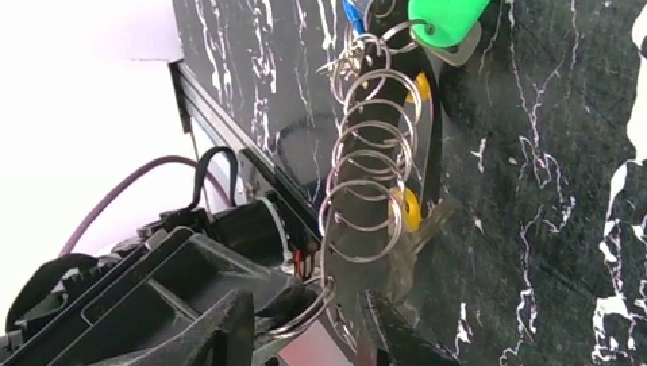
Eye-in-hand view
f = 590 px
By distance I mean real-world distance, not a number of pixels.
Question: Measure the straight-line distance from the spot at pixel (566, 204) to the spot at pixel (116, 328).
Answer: 16.8 centimeters

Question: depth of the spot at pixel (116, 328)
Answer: 20.3 centimeters

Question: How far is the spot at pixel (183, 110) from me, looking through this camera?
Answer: 76.5 centimeters

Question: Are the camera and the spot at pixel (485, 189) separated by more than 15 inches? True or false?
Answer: false

